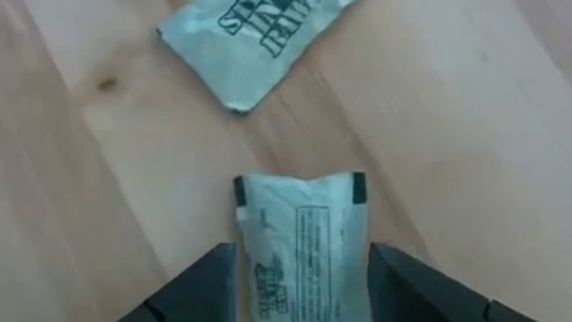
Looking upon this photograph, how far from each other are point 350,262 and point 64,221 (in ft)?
0.230

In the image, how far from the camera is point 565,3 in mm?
127

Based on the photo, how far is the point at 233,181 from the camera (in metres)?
0.116

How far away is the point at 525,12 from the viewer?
0.126 metres

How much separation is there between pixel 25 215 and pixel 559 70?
0.459 ft

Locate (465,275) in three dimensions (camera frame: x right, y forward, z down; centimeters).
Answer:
(4.4, 11.5, 2.8)

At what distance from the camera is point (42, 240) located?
11.3 centimetres

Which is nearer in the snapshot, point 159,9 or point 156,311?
point 156,311

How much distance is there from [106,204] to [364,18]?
0.081m

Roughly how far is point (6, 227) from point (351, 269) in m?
0.085

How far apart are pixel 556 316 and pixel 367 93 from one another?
2.82 inches

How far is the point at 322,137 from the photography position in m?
0.119

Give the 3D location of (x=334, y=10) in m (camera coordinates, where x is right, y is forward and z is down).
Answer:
(0.012, 0.118, -0.036)

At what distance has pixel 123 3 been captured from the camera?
4.83 inches

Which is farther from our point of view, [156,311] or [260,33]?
[260,33]

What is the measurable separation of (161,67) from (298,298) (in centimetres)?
6.7

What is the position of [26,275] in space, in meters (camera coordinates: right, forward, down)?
(-0.064, 0.111, 0.028)

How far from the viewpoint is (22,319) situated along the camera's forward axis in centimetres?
11.0

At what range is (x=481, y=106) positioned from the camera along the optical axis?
12.2 cm

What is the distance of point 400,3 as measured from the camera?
12.5 centimetres

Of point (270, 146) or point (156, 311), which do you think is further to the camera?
point (270, 146)
